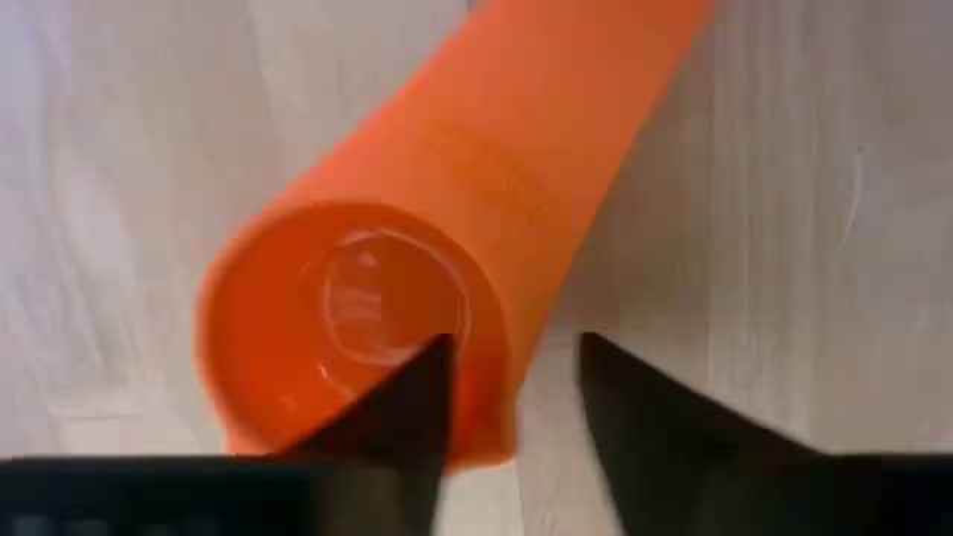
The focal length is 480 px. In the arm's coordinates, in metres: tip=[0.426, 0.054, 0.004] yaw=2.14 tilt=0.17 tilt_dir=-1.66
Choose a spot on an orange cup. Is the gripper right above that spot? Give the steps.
Orange cup: at (414, 244)
Going straight down, the gripper lands at: (525, 356)
Gap right in the picture ≈ -0.023 m
Gap up in the picture ≈ 0.027 m
Picture right, in the arm's axes = (cos(yaw), sin(yaw)) = (cos(2.14), sin(2.14)) = (-0.539, 0.842)
Picture up, in the arm's axes = (-sin(yaw), cos(yaw)) = (-0.842, -0.539)
Move = gap right × picture right + gap up × picture up = -0.023 × (-0.539, 0.842) + 0.027 × (-0.842, -0.539) = (-0.010, -0.034) m
Goal = tip + move = (0.426, 0.054) + (-0.010, -0.034) = (0.416, 0.020) m
Distance to move = √((-0.010)² + (-0.034)²) = 0.035 m
Lined up (within 0.02 m)? 0.035 ≥ 0.02, so no
